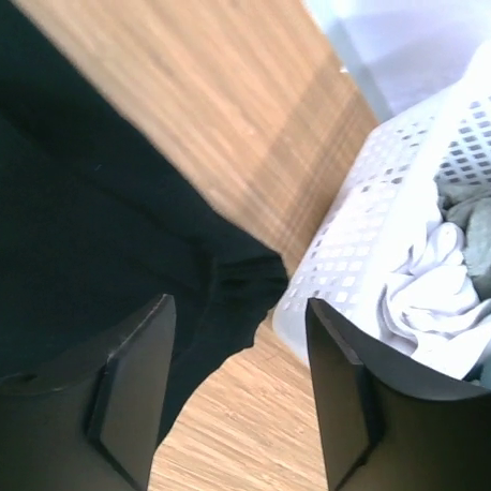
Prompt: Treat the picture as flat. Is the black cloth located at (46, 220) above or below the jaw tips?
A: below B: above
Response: B

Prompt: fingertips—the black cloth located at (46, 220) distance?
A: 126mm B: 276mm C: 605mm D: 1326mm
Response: A

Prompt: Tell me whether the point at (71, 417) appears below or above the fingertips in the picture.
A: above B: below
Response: B

